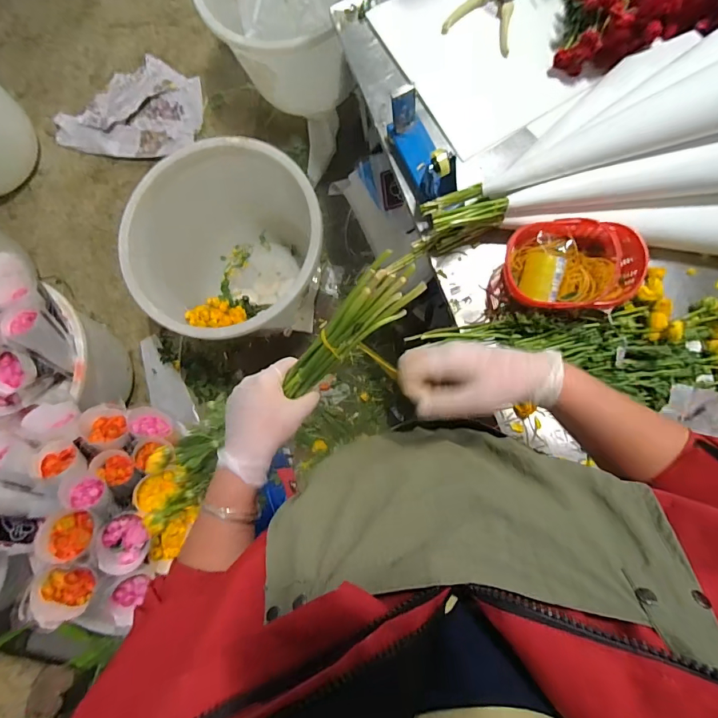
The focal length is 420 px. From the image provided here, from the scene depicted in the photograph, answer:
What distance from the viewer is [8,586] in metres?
1.24

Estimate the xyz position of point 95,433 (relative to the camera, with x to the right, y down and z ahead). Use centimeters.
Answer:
(-70.1, 19.7, 111.3)

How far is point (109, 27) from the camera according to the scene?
1946mm

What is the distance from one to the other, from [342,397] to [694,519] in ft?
4.25

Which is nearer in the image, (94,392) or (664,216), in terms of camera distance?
(664,216)

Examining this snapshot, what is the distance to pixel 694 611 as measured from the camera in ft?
0.69

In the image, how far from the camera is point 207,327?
1.17m

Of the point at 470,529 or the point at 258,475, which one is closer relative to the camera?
the point at 470,529

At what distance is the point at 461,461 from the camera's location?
1.171 ft

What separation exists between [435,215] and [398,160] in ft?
0.57

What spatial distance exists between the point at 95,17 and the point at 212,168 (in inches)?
56.16

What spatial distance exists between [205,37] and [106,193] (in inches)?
31.58

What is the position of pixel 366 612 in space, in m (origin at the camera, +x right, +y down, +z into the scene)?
(0.004, 0.131, 0.216)

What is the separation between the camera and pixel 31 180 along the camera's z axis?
1.82 metres

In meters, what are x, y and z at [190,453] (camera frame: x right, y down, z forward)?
(-0.212, 0.119, 0.526)

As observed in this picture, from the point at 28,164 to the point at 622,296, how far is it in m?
2.28

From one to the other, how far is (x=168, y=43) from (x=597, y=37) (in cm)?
187.1

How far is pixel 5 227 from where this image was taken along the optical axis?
5.755 ft

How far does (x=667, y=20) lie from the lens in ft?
2.30

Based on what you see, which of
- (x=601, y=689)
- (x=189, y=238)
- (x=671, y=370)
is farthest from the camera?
(x=189, y=238)

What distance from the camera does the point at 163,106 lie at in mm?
1788

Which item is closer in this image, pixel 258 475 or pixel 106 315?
pixel 258 475

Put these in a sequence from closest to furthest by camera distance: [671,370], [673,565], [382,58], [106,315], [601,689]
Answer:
[601,689] < [673,565] < [671,370] < [382,58] < [106,315]
